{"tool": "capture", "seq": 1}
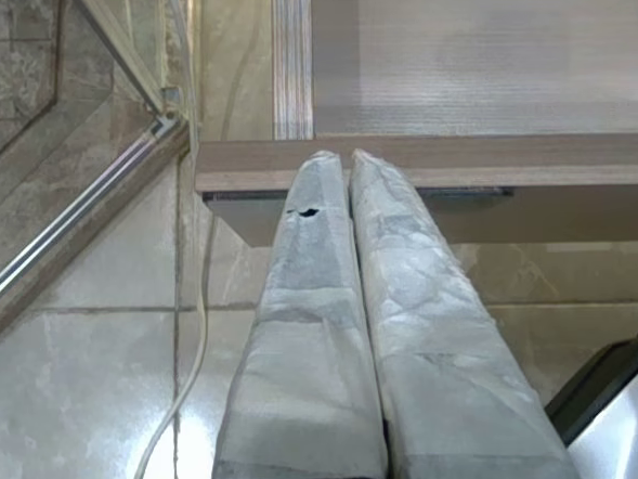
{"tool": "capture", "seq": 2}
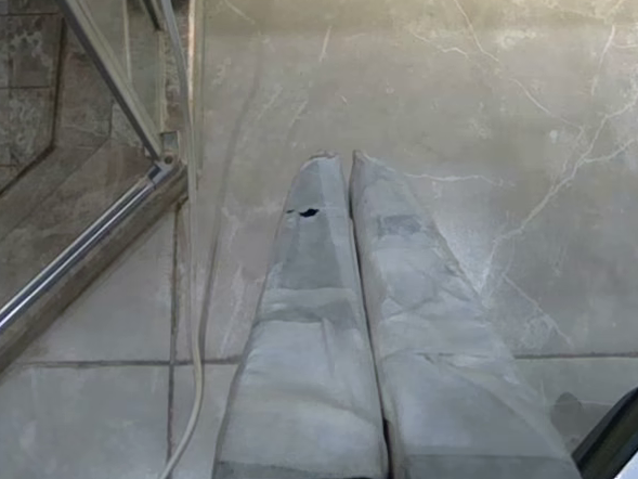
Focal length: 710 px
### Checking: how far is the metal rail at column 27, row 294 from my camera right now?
56.3 cm

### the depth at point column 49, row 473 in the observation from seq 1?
60.2 cm

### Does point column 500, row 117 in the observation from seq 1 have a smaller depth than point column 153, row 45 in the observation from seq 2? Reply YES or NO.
YES

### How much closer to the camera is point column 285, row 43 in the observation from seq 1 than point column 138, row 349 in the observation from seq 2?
31.7 cm

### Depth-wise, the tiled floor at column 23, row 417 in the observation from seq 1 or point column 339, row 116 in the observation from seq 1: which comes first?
Point column 339, row 116 in the observation from seq 1

